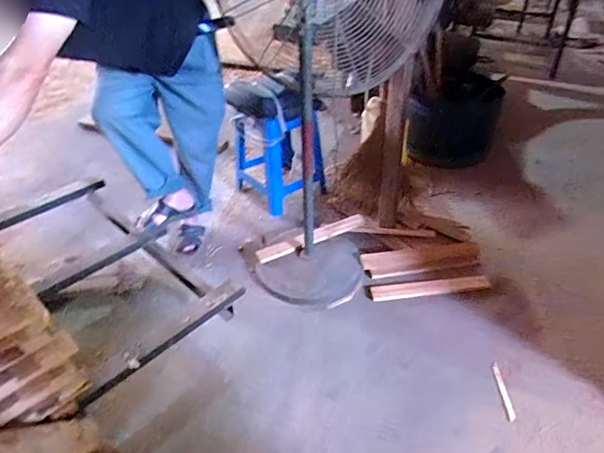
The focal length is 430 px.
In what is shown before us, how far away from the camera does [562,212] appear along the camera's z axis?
2.306m

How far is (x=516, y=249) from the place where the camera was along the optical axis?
6.606 feet

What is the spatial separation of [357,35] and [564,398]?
138.5cm

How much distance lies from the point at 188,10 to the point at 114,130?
1.524 feet

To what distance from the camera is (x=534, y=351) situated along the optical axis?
1.514m

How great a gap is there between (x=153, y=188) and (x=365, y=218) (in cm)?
93.5

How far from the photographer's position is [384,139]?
7.228 feet

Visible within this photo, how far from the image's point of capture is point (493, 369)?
1.457m

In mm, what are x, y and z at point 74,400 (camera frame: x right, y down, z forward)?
(-570, 444, 1128)

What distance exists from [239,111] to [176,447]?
1497 millimetres

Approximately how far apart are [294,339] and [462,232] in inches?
42.28

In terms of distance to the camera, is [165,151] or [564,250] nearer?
[165,151]

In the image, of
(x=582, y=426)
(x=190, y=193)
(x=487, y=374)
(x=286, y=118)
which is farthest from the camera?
(x=286, y=118)

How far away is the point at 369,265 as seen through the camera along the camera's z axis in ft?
6.175

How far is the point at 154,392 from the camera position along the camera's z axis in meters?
1.352

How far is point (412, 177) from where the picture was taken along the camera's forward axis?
2415mm

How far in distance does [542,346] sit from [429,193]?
1070mm

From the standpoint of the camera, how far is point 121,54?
4.757ft

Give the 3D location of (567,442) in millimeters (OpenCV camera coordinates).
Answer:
(835, 677, 1219)

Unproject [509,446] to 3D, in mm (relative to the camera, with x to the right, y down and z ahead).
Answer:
(650, 688, 1231)

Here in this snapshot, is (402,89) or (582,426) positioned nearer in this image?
(582,426)

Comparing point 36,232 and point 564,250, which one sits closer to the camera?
point 36,232

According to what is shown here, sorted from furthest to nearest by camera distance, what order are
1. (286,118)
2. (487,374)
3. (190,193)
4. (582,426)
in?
1. (286,118)
2. (190,193)
3. (487,374)
4. (582,426)
